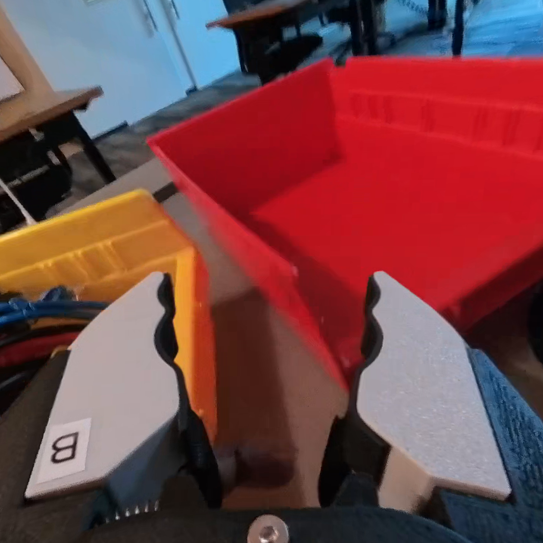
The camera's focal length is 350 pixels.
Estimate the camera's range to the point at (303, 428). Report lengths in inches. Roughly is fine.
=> Approx. 7 inches.
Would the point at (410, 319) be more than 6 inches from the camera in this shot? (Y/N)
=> N.
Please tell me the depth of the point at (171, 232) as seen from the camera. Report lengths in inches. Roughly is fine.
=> Approx. 10 inches.
